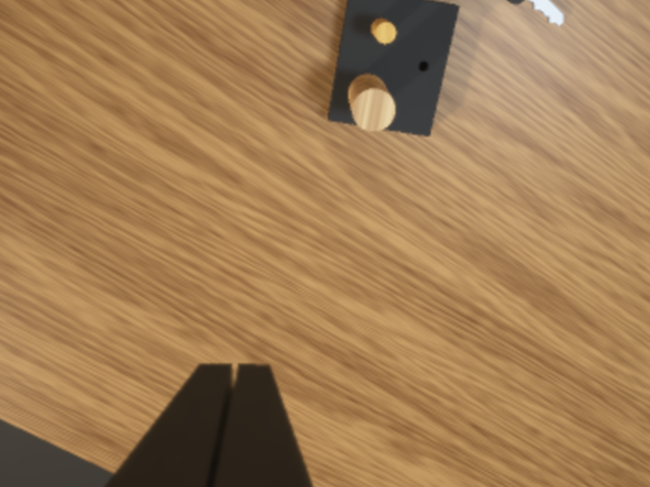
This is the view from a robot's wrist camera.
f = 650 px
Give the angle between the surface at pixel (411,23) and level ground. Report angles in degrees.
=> 0
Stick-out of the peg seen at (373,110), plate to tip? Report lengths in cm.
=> 4
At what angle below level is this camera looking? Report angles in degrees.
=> 66
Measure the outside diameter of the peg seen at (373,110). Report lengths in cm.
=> 2
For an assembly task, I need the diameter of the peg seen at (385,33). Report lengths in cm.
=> 1
